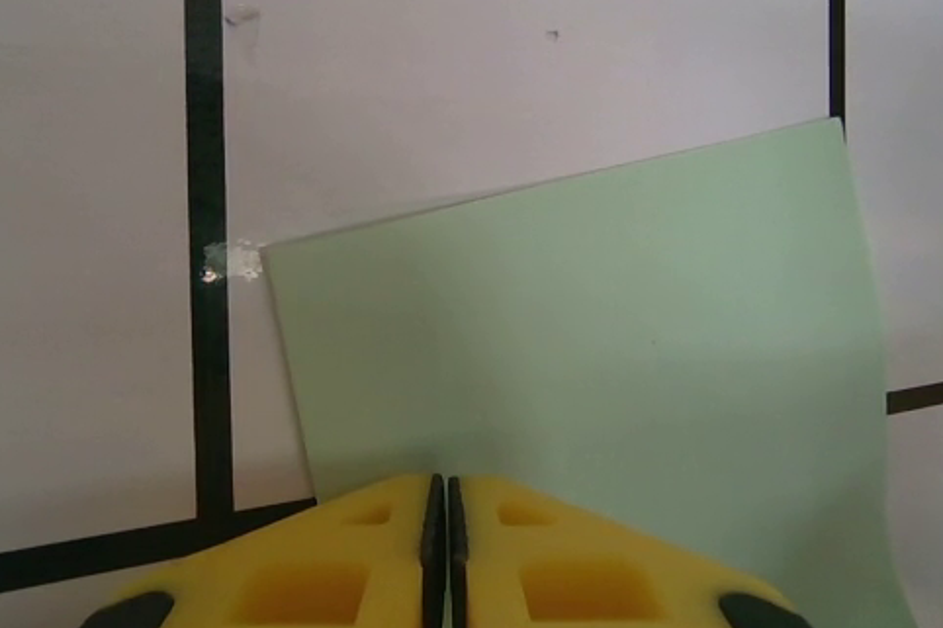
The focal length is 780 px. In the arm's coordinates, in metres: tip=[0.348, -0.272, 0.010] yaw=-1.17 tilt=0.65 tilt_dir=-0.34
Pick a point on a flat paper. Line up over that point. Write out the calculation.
Flat paper: at (595, 321)
Spot straight below the gripper: (437, 503)
Offset right in the picture ≈ 0.023 m
Offset up in the picture ≈ 0.022 m
Picture right, in the arm's axes = (cos(yaw), sin(yaw)) = (cos(-1.17), sin(-1.17)) = (0.390, -0.921)
Picture up, in the arm's axes = (-sin(yaw), cos(yaw)) = (0.921, 0.390)
Move = offset right · picture right + offset up · picture up = 0.023 · (0.390, -0.921) + 0.022 · (0.921, 0.390) = (0.029, -0.013) m
Goal = tip + move = (0.348, -0.272) + (0.029, -0.013) = (0.377, -0.285) m
Length of the move = √(0.029² + (-0.013)²) = 0.032 m
Lined up before the move (within 0.02 m)? 0.032 ≥ 0.02, so no
